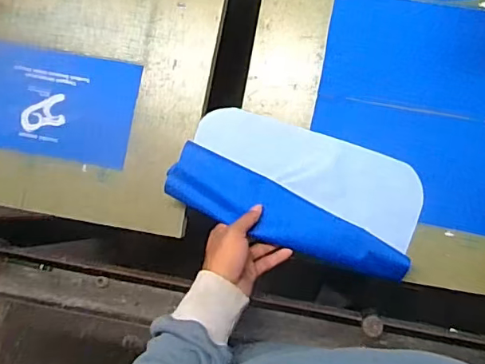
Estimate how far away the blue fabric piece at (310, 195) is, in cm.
65.2
